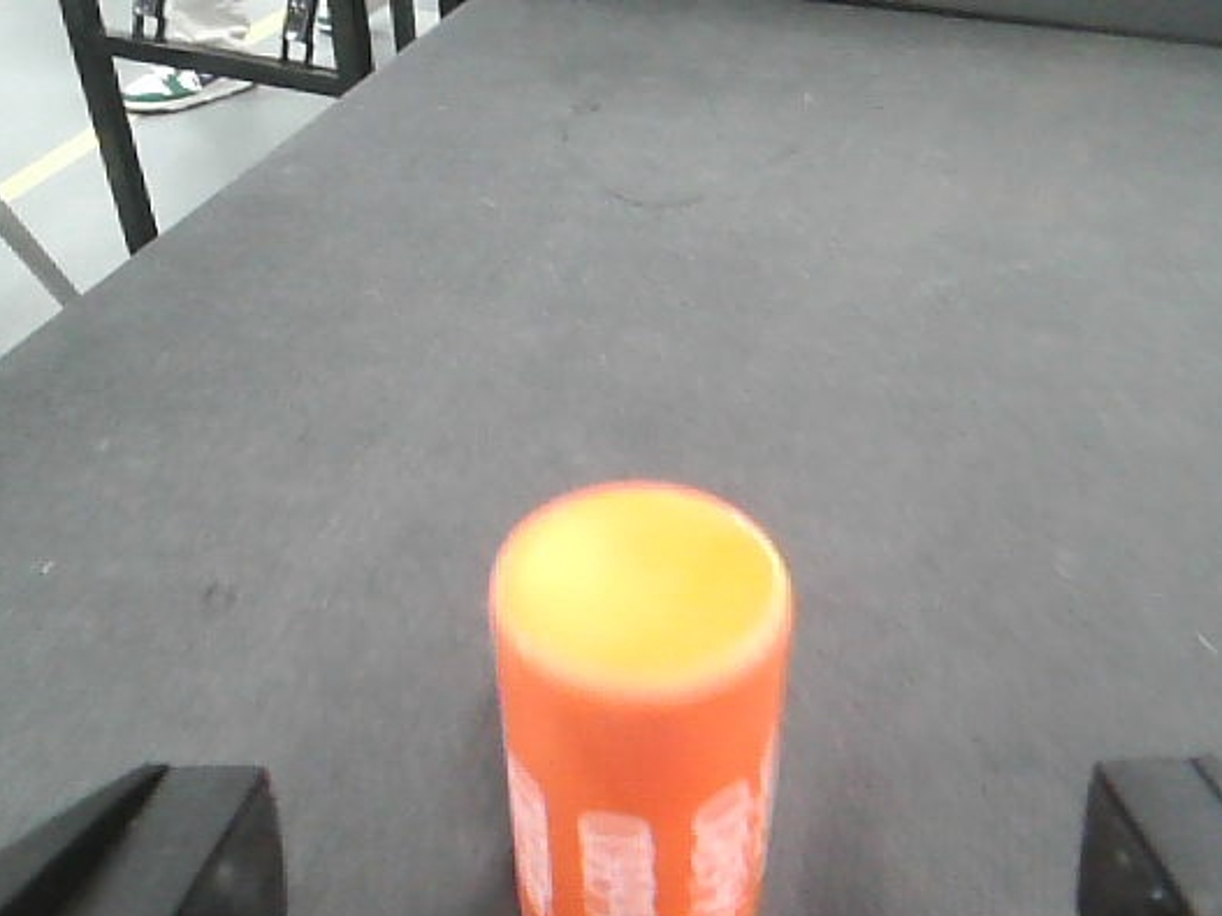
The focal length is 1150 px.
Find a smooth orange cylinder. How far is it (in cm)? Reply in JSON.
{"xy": [643, 608], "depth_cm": 15.8}
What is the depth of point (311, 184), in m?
0.416
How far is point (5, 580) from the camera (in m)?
0.263
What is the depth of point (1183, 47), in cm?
56.9
